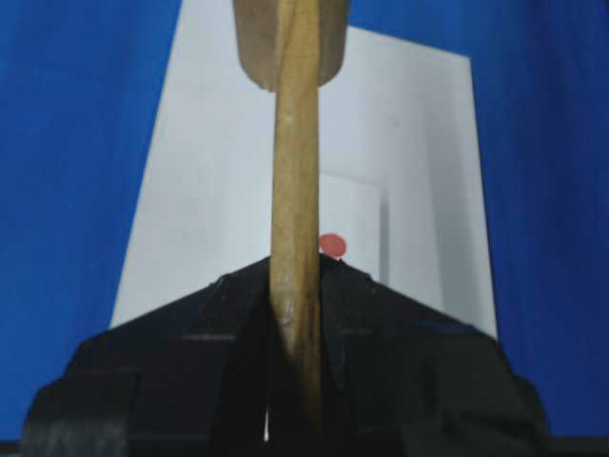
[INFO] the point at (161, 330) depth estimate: 10 cm
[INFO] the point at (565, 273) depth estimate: 43 cm
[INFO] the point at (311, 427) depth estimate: 12 cm
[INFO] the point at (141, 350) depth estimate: 9 cm
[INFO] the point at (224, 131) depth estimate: 39 cm
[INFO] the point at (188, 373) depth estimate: 8 cm
